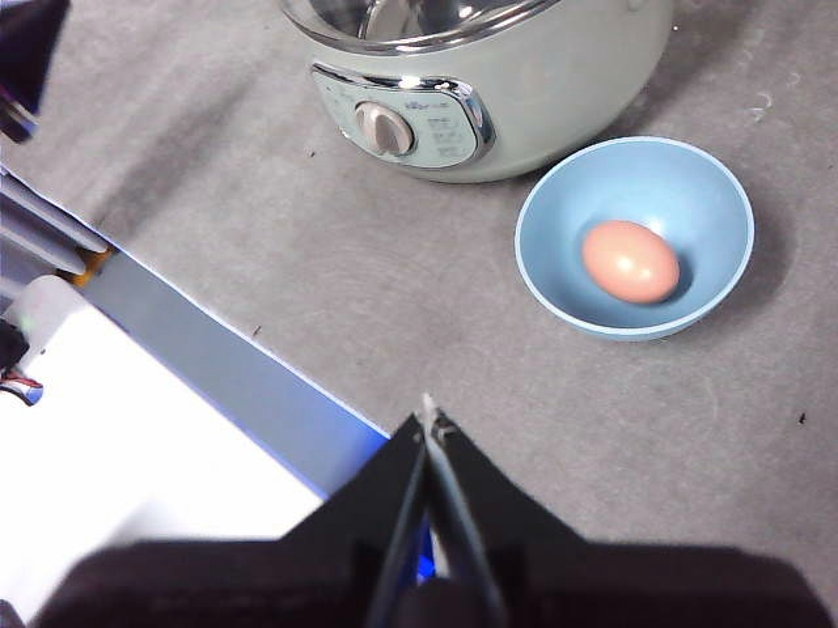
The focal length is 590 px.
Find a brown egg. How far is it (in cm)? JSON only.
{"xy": [631, 259], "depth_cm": 33.2}
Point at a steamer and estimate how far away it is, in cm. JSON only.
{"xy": [524, 92], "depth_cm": 33.0}
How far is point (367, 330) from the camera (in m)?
0.410
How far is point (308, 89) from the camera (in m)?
0.528
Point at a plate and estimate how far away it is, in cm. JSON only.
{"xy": [563, 262], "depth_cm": 36.3}
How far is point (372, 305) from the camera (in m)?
0.417
